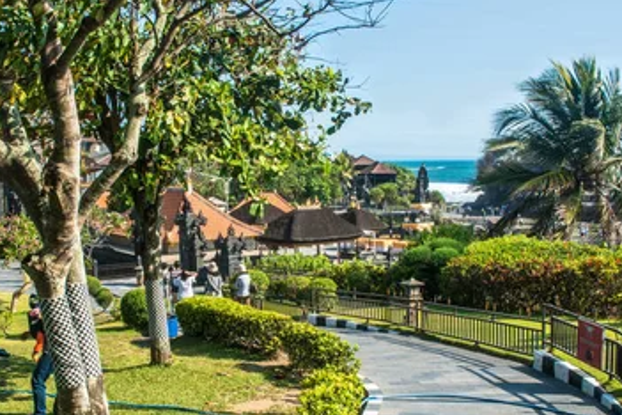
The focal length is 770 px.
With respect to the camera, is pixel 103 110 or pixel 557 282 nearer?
pixel 103 110

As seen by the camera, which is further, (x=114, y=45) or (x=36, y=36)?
(x=114, y=45)

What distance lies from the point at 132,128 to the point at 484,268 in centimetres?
1467

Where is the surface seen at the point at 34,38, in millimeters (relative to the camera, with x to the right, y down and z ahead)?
(-2756, -1686, 7642)

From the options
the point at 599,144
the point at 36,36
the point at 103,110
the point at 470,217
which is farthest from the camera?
the point at 470,217

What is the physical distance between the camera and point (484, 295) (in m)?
22.1

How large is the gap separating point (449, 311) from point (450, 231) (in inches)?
424

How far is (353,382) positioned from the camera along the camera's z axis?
9.69 m

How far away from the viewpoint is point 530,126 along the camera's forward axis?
25966 millimetres

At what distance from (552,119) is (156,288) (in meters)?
16.8

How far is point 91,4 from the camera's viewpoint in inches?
328

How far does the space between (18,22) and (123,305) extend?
10503mm

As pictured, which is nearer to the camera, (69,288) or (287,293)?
(69,288)

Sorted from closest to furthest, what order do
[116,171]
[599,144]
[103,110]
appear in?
1. [116,171]
2. [103,110]
3. [599,144]

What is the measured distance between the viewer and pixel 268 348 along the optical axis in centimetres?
1457

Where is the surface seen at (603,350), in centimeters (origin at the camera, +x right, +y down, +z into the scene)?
(446, 220, 1209)

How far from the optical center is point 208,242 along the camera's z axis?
121ft

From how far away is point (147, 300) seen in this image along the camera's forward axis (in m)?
13.5

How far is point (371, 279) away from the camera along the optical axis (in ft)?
87.0

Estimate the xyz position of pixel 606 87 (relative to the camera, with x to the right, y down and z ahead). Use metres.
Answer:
(9.41, -3.78, 25.92)

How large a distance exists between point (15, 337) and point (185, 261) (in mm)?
14997

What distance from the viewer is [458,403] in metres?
11.3

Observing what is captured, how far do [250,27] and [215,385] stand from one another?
19.5 feet
